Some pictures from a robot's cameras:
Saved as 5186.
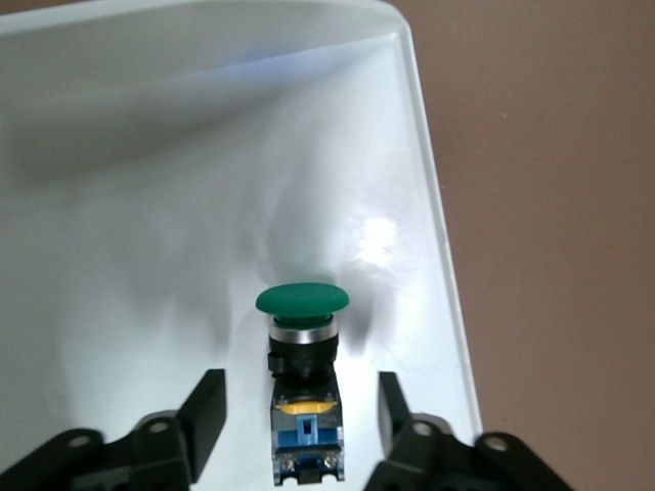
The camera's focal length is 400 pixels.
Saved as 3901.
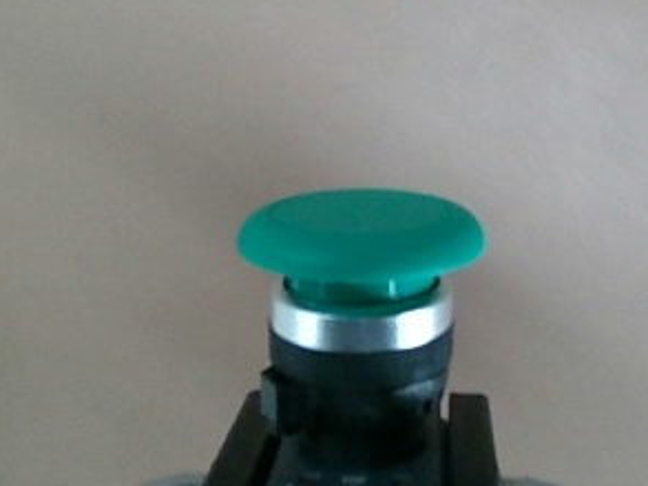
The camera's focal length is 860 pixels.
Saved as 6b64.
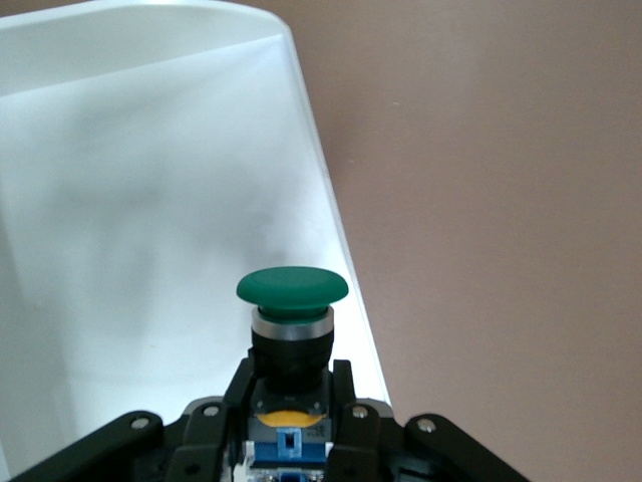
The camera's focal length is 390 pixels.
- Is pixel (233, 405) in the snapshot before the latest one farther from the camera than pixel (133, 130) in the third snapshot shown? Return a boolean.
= True
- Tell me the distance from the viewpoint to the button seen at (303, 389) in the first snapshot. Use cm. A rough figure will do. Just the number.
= 17
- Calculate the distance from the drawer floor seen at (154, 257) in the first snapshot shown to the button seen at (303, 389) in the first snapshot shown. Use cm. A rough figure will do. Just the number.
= 10
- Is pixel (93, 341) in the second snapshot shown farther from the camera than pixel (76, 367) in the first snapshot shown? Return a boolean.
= True
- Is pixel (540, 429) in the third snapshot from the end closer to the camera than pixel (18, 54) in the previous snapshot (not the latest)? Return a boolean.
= True
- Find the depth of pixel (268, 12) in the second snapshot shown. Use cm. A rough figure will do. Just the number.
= 38
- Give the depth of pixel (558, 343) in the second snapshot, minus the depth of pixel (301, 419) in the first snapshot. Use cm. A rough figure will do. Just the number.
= 21
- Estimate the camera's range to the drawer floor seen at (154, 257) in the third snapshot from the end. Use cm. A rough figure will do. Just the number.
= 20
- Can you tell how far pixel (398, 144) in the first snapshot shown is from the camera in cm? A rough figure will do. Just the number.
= 20
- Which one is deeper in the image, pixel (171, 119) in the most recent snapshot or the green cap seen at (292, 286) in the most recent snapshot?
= pixel (171, 119) in the most recent snapshot
